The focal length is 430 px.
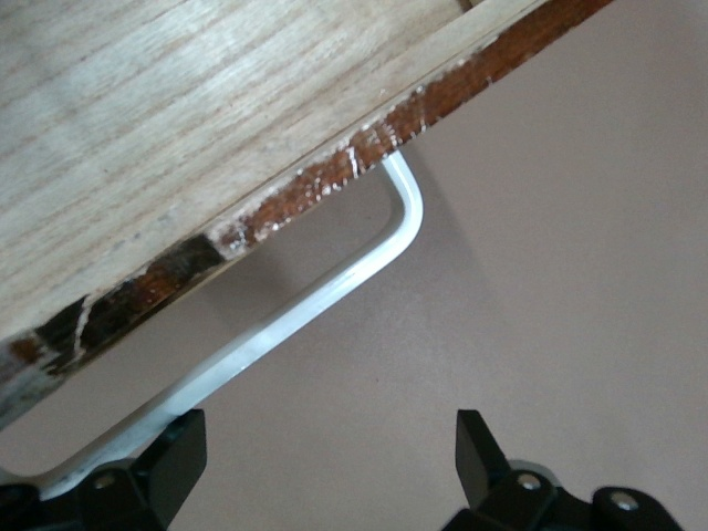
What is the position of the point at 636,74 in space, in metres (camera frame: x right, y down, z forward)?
(0.215, -0.151, 0.327)

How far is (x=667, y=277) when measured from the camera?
1.167 ft

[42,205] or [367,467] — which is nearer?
[42,205]

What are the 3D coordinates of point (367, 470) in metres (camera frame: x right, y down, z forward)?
(0.007, 0.145, 0.309)

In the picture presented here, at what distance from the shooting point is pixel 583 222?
33.0 cm

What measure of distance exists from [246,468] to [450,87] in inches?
10.82

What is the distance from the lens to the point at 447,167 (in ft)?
0.984

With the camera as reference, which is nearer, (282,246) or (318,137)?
(318,137)

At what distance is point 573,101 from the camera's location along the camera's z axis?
317mm

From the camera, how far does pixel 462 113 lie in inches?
11.74

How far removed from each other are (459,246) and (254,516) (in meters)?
0.236

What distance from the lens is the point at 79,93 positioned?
0.455ft

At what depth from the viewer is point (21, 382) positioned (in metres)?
0.089

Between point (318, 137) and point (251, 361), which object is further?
point (251, 361)

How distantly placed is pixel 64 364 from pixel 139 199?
0.069 m

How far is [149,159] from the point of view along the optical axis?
0.145 meters

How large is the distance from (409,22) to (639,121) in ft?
0.869

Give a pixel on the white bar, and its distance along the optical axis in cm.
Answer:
[332,300], 14.1 cm
